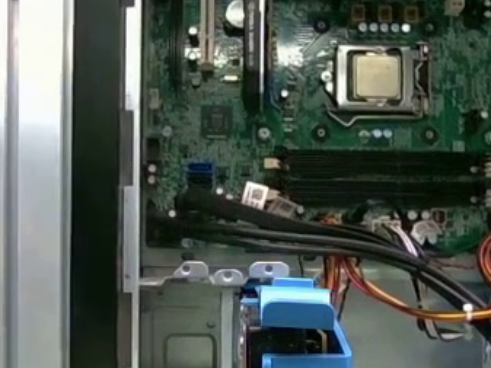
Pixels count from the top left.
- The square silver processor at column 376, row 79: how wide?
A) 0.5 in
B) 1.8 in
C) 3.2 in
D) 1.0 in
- B
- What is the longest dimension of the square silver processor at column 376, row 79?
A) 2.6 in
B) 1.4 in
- A
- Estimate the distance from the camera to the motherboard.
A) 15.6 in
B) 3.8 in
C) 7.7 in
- A
